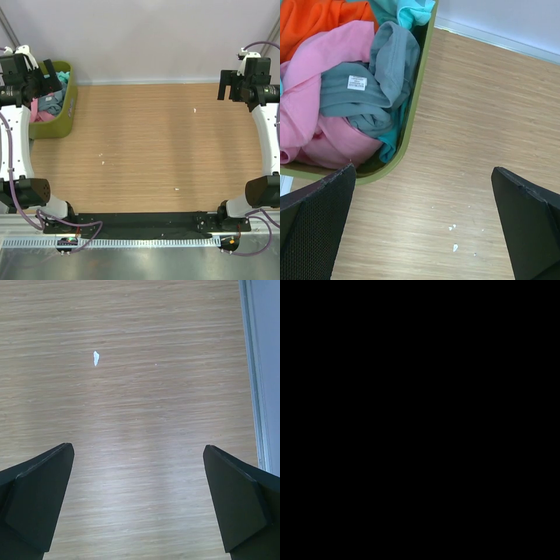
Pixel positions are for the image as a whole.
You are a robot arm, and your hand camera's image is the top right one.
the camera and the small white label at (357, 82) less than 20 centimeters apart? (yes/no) no
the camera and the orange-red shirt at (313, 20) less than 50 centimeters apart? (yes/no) yes
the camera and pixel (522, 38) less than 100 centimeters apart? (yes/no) yes
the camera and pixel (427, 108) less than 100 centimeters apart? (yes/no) yes
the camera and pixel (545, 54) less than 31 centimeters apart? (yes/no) no
